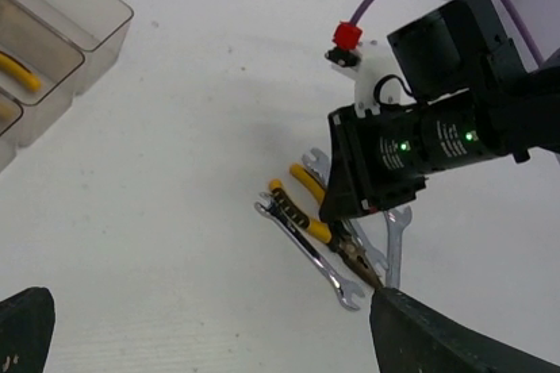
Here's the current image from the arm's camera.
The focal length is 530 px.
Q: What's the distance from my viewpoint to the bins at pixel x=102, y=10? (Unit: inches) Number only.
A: 19.5
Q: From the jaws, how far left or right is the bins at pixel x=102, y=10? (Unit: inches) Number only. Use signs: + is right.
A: -4.5
